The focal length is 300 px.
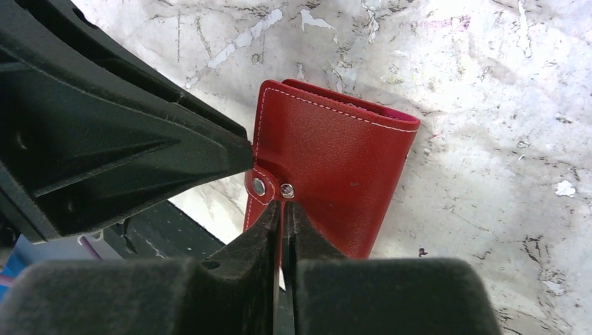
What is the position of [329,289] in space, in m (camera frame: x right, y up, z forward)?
(0.003, -0.013, 0.032)

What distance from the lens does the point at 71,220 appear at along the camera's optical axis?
0.369 feet

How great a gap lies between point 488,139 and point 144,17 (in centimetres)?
22.5

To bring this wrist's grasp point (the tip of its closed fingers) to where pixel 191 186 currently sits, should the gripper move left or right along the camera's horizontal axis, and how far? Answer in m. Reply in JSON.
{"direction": "left", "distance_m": 0.040}

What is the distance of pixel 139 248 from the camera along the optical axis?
318mm

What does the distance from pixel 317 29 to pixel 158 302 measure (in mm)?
145

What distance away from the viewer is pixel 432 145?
0.137 m

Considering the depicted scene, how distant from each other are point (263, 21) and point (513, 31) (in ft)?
0.375

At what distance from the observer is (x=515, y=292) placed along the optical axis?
138mm

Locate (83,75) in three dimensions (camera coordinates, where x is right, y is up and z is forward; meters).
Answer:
(-0.064, 0.028, 0.089)

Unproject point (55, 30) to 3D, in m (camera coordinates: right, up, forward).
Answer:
(-0.081, 0.046, 0.099)

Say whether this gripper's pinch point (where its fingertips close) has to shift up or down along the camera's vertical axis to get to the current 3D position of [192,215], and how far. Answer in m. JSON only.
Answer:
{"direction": "down", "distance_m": 0.020}

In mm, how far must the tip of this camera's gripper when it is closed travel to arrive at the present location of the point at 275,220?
32

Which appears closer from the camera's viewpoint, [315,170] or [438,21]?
[438,21]

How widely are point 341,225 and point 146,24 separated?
0.190 meters

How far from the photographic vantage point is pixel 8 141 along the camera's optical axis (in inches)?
3.51

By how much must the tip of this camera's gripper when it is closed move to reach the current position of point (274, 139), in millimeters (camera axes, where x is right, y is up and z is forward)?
(-5, 33, 5)

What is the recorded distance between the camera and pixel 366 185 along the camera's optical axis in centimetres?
13.9

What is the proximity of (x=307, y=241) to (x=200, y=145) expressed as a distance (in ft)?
0.200

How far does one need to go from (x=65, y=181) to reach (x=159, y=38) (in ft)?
0.468

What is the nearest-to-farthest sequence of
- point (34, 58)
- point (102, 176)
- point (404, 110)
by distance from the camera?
point (34, 58)
point (102, 176)
point (404, 110)

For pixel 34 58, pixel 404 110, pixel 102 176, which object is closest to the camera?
pixel 34 58

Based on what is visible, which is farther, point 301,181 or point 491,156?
point 301,181

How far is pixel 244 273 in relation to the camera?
6.2cm

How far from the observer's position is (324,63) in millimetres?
151

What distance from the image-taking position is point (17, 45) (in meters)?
0.076

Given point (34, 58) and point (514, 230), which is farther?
point (514, 230)
